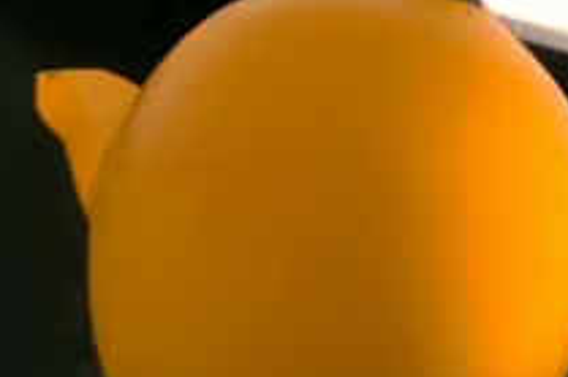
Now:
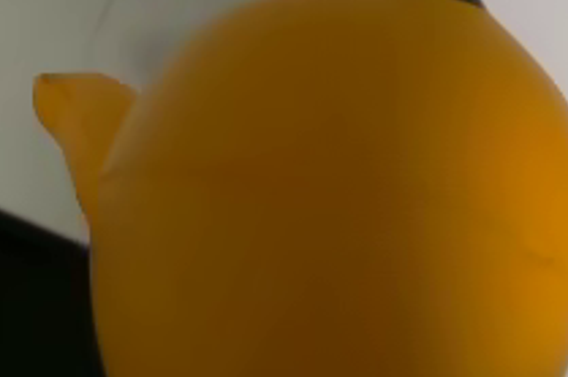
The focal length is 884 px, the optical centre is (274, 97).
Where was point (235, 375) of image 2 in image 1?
on the gripper
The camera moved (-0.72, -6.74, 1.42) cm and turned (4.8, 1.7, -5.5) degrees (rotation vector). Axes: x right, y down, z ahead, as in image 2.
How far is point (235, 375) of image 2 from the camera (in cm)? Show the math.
Same point in image 1: it moves with the camera, so can't triangulate
Depth by eye ≈ 7.0 cm
